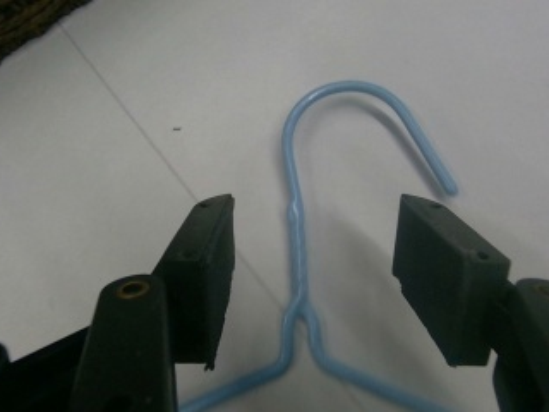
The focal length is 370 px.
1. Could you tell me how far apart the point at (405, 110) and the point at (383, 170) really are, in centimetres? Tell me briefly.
Looks like 2.6 cm.
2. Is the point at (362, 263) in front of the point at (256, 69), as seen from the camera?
Yes
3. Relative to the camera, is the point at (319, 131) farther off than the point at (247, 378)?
Yes
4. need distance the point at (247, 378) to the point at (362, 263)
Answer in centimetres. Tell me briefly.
Approximately 5.4 cm.
